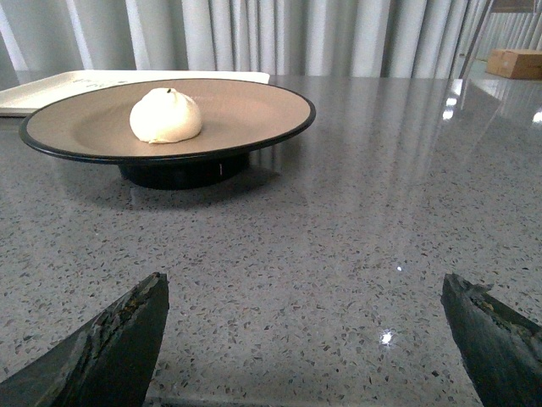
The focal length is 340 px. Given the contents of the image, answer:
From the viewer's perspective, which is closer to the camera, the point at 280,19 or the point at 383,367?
the point at 383,367

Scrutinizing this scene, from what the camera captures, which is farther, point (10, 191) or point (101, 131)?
point (101, 131)

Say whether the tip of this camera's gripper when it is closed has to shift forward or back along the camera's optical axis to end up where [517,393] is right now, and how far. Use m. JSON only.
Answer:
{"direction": "back", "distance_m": 0.027}

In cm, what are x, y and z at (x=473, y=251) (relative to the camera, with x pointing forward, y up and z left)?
(19.6, -2.6, -11.8)

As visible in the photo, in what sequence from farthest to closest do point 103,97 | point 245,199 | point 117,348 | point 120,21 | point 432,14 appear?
point 120,21 → point 432,14 → point 103,97 → point 245,199 → point 117,348

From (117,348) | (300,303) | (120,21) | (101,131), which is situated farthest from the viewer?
(120,21)

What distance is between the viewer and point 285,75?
2.229 ft

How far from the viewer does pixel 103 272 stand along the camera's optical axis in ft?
0.585

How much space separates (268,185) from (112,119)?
16.4 centimetres

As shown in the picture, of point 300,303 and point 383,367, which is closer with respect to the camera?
point 383,367

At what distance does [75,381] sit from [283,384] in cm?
8.5

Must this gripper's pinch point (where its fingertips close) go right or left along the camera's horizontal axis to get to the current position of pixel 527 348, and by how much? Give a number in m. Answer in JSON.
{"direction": "right", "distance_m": 0.046}

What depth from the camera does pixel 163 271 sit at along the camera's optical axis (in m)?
0.179

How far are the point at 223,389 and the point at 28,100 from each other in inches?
20.88

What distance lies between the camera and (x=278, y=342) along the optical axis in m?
0.142

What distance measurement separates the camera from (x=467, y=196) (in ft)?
0.832

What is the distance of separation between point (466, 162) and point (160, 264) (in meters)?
0.282

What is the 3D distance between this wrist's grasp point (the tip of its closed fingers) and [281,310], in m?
0.062

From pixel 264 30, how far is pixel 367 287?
2.025ft

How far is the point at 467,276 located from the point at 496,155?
20.7 cm

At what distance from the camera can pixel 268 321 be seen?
15.1cm

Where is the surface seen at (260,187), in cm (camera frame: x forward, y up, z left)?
(26.3, 1.5, 0.8)

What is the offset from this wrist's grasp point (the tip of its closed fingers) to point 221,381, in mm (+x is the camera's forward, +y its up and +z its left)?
(27, -43, 27)

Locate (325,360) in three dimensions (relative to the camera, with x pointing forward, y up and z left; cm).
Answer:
(13.5, -6.1, -2.2)

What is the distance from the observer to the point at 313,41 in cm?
66.7

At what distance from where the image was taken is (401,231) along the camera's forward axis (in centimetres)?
21.3

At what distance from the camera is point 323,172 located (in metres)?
0.288
